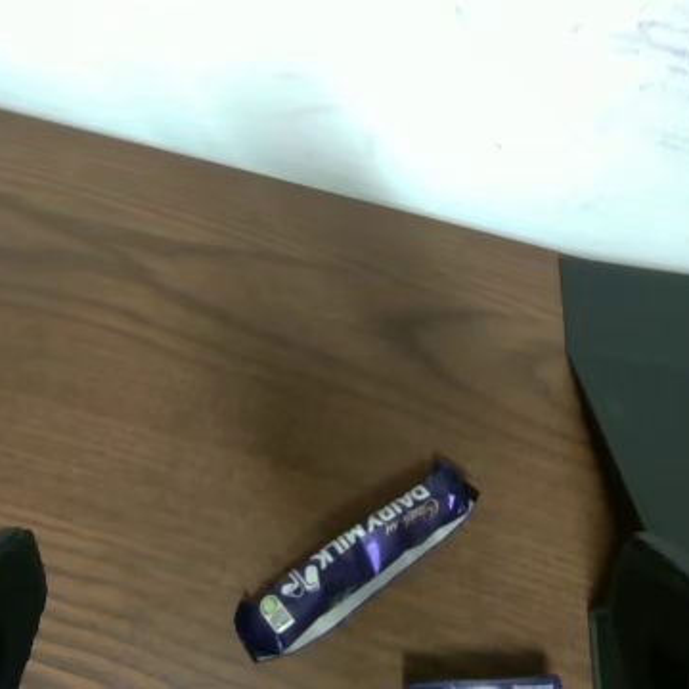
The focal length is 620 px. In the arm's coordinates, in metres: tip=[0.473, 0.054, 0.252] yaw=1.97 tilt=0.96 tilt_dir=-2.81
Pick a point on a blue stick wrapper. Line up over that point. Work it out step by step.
Blue stick wrapper: at (324, 590)
Where the gripper would land: (268, 646)
Error right in the picture: about 0.027 m
Error up in the picture: about 0.026 m
Picture right, in the arm's axes = (cos(yaw), sin(yaw)) = (cos(1.97), sin(1.97)) = (-0.389, 0.921)
Picture up, in the arm's axes = (-sin(yaw), cos(yaw)) = (-0.921, -0.389)
Move = error right * picture right + error up * picture up = 0.027 * (-0.389, 0.921) + 0.026 * (-0.921, -0.389) = (-0.034, 0.015) m
Goal = tip + move = (0.473, 0.054) + (-0.034, 0.015) = (0.439, 0.069) m
Distance to move = sqrt((-0.034)^2 + 0.015^2) = 0.037 m
Lined up to begin with (within 0.02 m)? 0.037 >= 0.02, so no
